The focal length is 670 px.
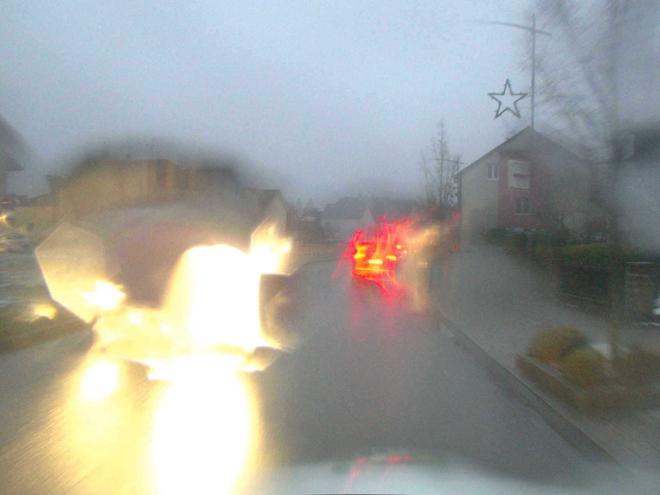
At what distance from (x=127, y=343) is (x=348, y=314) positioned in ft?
17.1

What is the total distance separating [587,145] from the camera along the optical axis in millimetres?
7086

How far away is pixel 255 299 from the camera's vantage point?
12.2 metres

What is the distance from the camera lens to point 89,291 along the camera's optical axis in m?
15.4

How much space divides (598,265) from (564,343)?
9.04m

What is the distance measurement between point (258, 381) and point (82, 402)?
1.82 metres

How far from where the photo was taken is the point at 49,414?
5936 mm

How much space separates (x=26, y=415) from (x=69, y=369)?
202 cm

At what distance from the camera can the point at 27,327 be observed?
1079 centimetres

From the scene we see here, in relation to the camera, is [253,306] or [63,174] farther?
[63,174]

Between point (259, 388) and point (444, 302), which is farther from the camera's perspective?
point (444, 302)

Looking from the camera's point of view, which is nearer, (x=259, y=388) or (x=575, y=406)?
(x=575, y=406)

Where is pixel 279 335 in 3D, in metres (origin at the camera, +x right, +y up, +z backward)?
(-0.80, -1.34, -10.69)

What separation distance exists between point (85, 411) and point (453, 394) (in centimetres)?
358

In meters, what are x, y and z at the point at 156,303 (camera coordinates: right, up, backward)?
(-2.65, -0.82, -10.31)

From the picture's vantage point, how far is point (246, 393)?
670 centimetres

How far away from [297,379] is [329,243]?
165 ft

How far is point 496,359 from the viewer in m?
8.79

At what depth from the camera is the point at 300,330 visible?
1114cm

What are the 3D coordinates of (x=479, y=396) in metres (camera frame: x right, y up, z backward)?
(1.54, -1.46, -6.84)

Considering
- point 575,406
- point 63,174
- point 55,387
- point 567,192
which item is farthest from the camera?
point 567,192

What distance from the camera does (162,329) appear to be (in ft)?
33.7

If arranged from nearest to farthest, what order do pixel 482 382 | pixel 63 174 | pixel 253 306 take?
1. pixel 482 382
2. pixel 253 306
3. pixel 63 174
